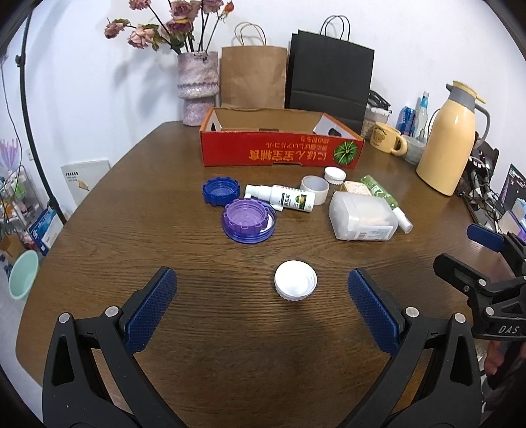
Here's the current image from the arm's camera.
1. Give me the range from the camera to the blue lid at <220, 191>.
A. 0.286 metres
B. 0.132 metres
A. 0.286 metres
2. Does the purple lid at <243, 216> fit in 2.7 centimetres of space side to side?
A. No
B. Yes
A. No
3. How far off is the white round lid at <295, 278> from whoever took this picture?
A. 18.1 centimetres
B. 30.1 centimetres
A. 18.1 centimetres
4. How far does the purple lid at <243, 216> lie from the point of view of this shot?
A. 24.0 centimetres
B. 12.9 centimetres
A. 24.0 centimetres
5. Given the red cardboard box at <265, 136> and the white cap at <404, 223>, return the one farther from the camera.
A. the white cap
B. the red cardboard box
B. the red cardboard box
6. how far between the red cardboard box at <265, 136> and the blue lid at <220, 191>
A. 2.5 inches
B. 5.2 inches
B. 5.2 inches
